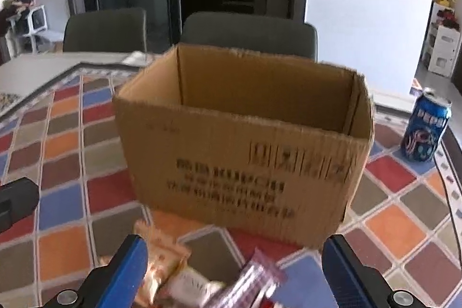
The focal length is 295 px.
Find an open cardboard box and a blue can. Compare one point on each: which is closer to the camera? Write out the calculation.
Open cardboard box: pixel (245, 154), depth ≈ 23.9 cm
Blue can: pixel (424, 128), depth ≈ 37.4 cm
Compare the depths: 23.9 < 37.4
Closer to the camera: open cardboard box
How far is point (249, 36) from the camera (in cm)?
70.9
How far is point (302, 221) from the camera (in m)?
0.272
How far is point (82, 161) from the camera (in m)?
0.408
